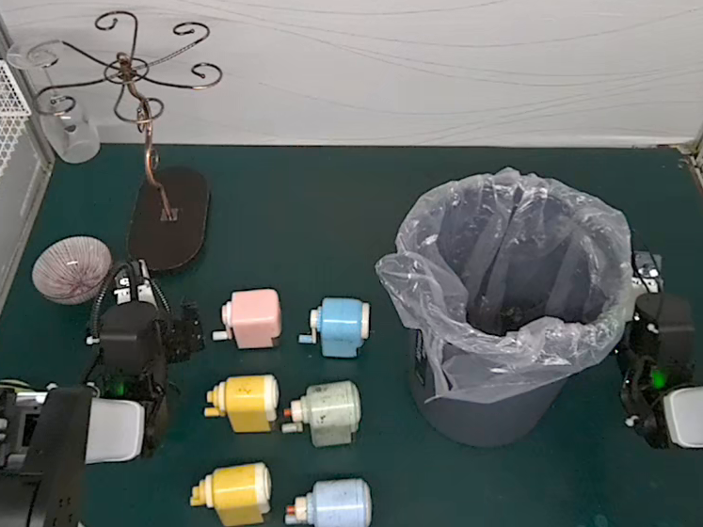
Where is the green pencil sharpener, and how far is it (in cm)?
(331, 412), 83.4 cm
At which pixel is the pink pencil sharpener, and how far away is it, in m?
(251, 318), 0.936 m
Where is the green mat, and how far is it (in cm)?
(360, 363), 99.4 cm
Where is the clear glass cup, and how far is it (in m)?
(72, 134), 1.004 m
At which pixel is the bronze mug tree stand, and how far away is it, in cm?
(170, 215), 111.5 cm
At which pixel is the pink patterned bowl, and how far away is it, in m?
(68, 269), 1.051 m
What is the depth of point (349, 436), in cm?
86.9
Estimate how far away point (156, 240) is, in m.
1.09
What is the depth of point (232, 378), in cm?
86.7
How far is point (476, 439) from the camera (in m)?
0.89
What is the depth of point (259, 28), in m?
1.08
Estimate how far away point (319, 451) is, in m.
0.90
